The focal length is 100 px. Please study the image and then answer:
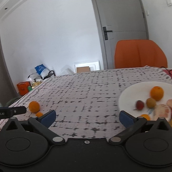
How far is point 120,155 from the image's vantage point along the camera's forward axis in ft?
0.135

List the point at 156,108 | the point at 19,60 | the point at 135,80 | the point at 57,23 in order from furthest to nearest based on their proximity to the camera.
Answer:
the point at 19,60, the point at 57,23, the point at 135,80, the point at 156,108

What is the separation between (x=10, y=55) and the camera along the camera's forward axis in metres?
1.994

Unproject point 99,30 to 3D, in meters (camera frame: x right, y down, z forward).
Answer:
(0.227, -0.931, 1.466)

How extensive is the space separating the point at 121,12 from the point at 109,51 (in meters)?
0.758

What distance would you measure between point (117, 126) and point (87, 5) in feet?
6.058

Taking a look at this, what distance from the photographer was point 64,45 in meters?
1.714

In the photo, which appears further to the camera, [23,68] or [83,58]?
[23,68]

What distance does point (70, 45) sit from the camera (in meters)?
1.688

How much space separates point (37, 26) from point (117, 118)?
7.195 ft

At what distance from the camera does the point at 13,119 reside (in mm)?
71

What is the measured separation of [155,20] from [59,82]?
1507mm

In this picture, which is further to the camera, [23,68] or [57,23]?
[23,68]

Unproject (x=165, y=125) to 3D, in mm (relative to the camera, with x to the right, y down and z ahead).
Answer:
(68, 34, 60)

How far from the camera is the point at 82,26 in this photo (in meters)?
1.499

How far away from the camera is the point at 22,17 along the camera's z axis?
151.8 cm

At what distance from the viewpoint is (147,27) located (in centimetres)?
121.8

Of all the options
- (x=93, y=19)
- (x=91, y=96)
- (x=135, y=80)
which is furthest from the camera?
(x=93, y=19)

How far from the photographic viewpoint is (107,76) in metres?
0.439

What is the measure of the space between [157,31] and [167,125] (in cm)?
154.2

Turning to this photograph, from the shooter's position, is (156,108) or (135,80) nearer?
(156,108)

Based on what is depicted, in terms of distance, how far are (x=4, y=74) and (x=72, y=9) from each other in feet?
7.521

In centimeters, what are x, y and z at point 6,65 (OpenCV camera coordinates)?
(-230.9, -59.7, 214.4)
